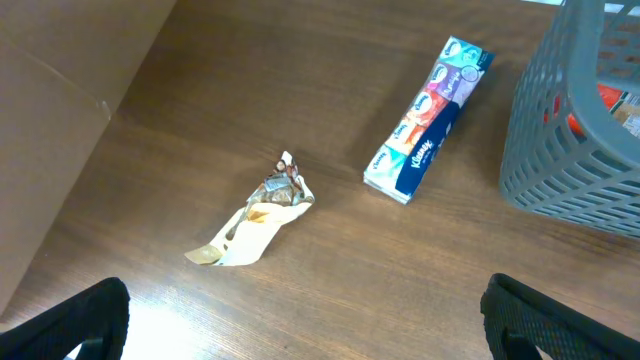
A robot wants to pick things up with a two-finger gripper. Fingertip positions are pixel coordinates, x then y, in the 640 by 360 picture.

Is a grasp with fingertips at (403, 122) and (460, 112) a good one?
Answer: No

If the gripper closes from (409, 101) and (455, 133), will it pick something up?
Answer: Yes

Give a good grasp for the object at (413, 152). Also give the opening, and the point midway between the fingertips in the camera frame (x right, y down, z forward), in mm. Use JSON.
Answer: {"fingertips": [[403, 107], [457, 133]], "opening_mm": 89, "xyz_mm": [166, -93, 493]}

